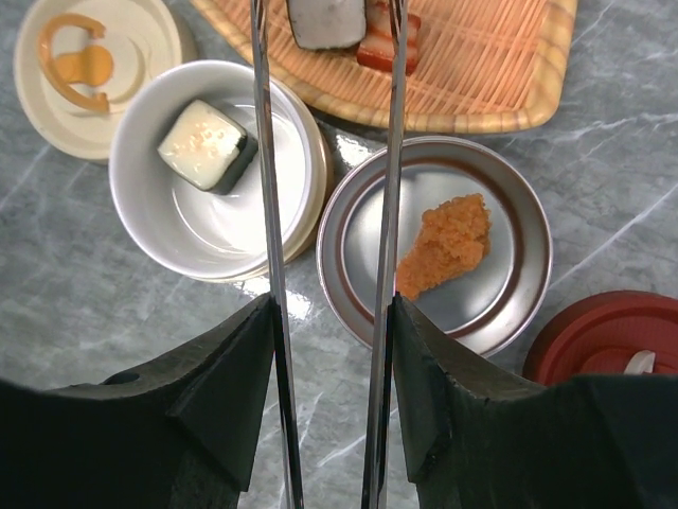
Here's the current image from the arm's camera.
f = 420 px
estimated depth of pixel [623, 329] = 23 cm
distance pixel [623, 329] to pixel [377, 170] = 16 cm
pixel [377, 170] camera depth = 22 cm
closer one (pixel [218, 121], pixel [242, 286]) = pixel [218, 121]
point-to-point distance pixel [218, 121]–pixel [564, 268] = 21 cm
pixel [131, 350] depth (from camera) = 28 cm
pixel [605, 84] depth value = 23 cm
